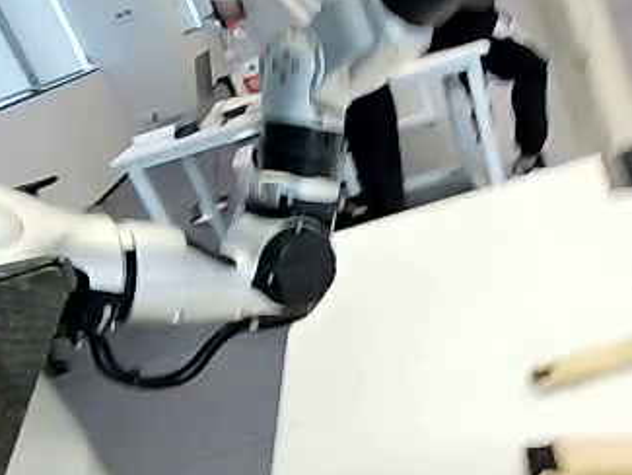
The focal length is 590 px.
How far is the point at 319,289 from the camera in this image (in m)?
0.416

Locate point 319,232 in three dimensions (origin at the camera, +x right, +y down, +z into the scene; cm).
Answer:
(0.3, -0.3, 41.3)

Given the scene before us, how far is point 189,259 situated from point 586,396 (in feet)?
1.089

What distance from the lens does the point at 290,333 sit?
0.720 metres

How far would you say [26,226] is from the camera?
34.3 cm

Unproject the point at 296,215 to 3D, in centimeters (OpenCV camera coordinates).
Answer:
(-1.3, -1.6, 41.1)

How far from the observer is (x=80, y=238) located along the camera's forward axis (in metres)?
0.357

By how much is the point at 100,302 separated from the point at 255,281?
9.7 centimetres

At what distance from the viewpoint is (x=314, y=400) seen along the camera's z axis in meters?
0.592

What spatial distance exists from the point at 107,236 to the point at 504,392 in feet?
1.143

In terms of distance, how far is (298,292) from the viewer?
404 millimetres

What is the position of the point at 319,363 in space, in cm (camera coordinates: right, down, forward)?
(0.5, 13.7, 64.3)

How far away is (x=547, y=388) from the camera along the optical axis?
48.9 cm

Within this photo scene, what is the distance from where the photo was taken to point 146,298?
0.372m

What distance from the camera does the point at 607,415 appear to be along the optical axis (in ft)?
1.458
